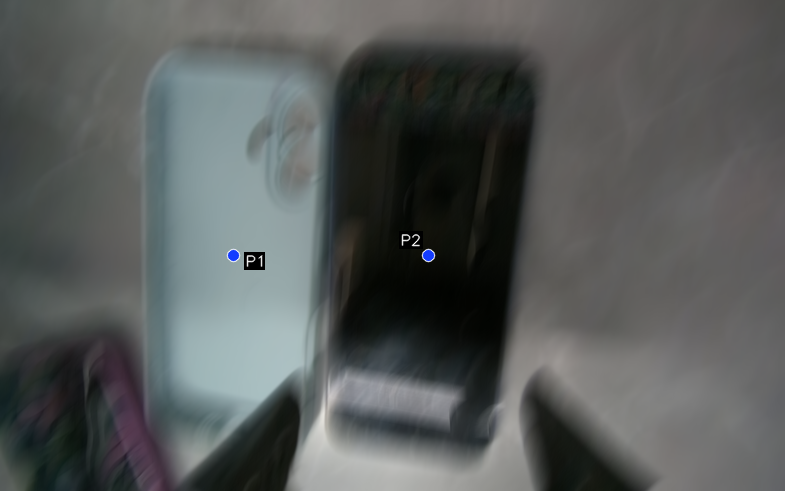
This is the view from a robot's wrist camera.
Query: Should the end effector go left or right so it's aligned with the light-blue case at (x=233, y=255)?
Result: Left
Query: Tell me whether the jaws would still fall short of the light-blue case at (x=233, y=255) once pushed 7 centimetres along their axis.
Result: No
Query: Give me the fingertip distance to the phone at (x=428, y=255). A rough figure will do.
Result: 5 centimetres
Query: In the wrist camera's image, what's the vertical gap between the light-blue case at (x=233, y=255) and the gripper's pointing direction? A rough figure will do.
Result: Up: 3 centimetres
